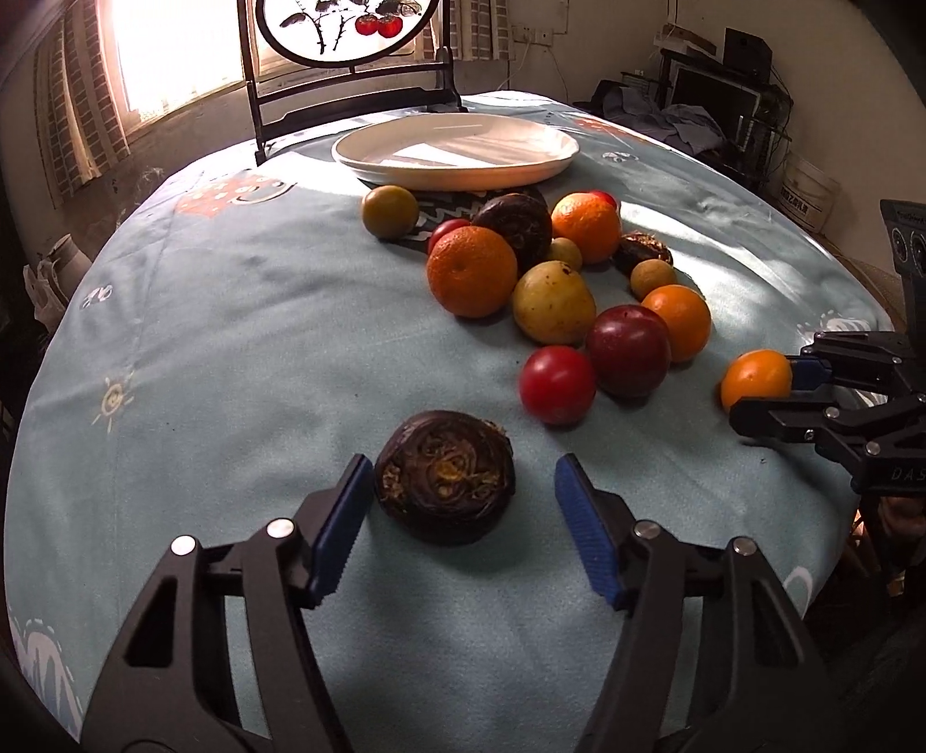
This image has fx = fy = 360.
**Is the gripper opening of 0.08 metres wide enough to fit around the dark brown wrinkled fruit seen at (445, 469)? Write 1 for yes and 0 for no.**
1

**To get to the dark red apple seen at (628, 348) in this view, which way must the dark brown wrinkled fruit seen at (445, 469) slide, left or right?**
Right

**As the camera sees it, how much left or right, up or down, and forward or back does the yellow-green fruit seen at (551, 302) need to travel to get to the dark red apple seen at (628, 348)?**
0.026 metres right; 0.021 metres down; 0.021 metres back

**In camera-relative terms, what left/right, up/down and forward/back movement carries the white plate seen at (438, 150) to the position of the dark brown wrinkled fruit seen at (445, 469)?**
0.022 metres right; 0.278 metres down; 0.249 metres back

